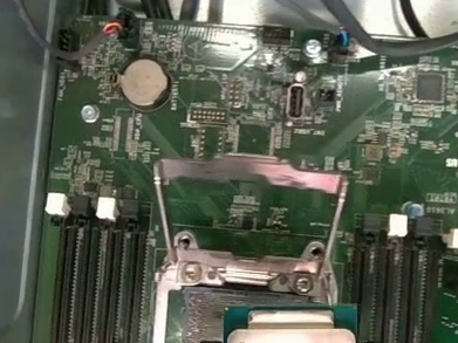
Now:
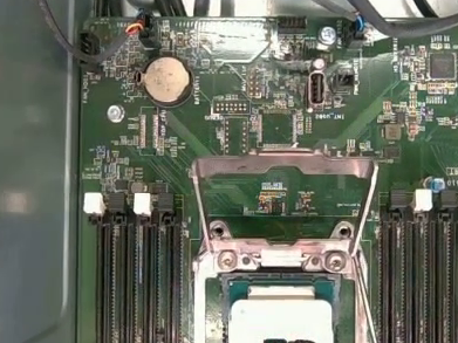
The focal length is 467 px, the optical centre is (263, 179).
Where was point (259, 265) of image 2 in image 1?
[224, 280]
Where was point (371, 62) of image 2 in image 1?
[356, 79]
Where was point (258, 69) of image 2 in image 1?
[239, 78]
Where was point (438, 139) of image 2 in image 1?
[420, 164]
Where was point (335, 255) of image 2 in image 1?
[303, 276]
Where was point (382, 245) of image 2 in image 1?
[354, 269]
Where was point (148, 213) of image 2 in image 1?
[112, 218]
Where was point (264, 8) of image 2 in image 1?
[251, 17]
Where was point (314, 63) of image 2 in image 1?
[296, 76]
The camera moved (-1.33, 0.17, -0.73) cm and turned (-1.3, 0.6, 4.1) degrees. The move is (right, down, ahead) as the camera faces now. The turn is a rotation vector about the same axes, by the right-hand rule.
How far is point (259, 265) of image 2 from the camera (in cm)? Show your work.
Same point in image 1: (224, 280)
Lens distortion: small
With the camera's turn undone = (224, 280) rotated by (1.3, -0.6, -4.1) degrees = (226, 272)
Parallax in x = 226 − 259 = -33 px
Pixels from centre = 226 − 263 = -37 px
Depth = (focal length × move right − pixels from centre × move ahead) / parallax = (467 × (-1.33) − (-37) × (-0.73)) / (-33) = (-621.11 − 27.01) / (-33) = -648.12 / (-33) = 19.6 cm
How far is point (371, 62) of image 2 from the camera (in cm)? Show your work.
Same point in image 1: (356, 79)
Lens distortion: small
With the camera's turn undone = (356, 79) rotated by (1.3, -0.6, -4.1) degrees = (344, 62)
Parallax in x = 344 − 371 = -27 px
Pixels from centre = 344 − 263 = 81 px
Depth = (focal length × move right − pixels from centre × move ahead) / parallax = (467 × (-1.33) − 81 × (-0.73)) / (-27) = (-621.11 − (-59.13)) / (-27) = -561.98 / (-27) = 20.8 cm
